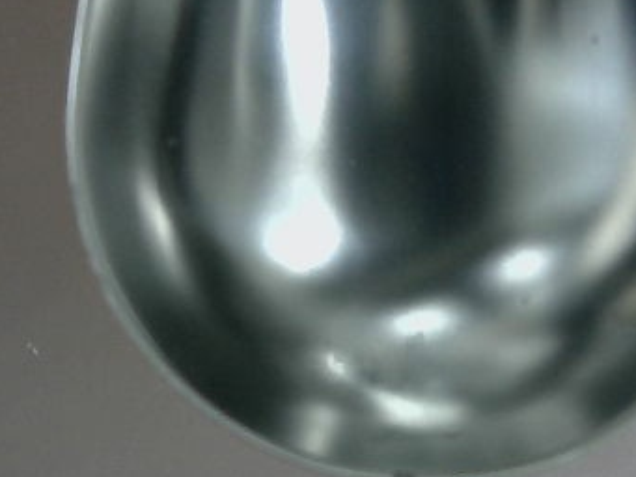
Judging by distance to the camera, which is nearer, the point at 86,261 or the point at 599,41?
the point at 599,41

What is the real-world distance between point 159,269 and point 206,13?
0.04 metres

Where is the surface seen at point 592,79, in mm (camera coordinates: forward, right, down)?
(115, 36, -21)

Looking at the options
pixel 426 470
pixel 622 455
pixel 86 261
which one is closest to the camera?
pixel 426 470

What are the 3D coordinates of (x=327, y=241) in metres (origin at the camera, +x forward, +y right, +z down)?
(0.116, 0.001, 0.000)

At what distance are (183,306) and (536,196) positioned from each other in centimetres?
5.0

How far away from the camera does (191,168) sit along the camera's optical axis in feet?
0.38

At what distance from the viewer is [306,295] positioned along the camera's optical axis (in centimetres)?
11.6

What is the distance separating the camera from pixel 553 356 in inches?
4.59

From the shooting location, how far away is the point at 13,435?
1.152 feet

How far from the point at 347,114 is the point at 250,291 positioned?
0.03 metres

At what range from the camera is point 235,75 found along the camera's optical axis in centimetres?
11.8

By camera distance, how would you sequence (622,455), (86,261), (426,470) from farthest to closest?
(622,455) > (86,261) > (426,470)

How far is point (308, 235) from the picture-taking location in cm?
11.6

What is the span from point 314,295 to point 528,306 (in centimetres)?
2.9

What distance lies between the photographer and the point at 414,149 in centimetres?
11.9

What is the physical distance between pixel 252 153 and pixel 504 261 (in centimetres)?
3.7

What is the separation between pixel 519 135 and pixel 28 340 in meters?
0.28

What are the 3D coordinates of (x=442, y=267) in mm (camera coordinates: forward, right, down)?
(118, 17, 4)

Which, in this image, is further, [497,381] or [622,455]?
[622,455]

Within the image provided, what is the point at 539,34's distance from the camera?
0.382 feet

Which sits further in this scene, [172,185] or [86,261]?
[86,261]

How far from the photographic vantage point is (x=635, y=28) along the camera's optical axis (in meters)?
0.12
